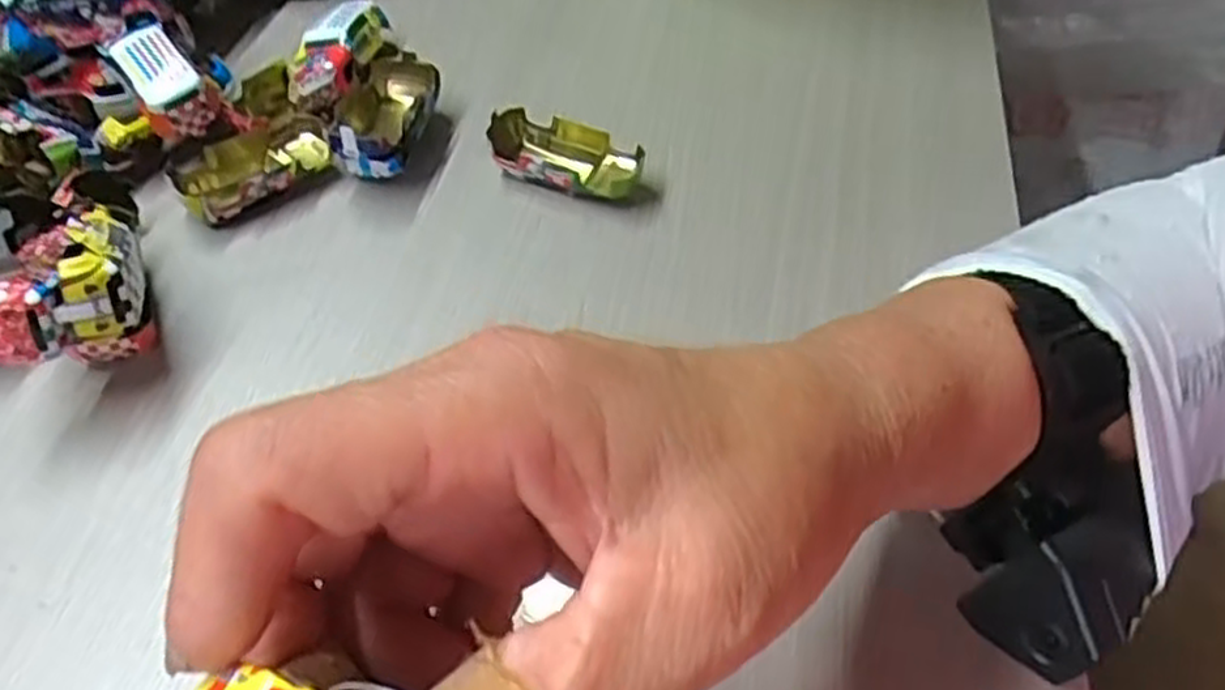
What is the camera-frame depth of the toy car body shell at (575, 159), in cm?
39.0
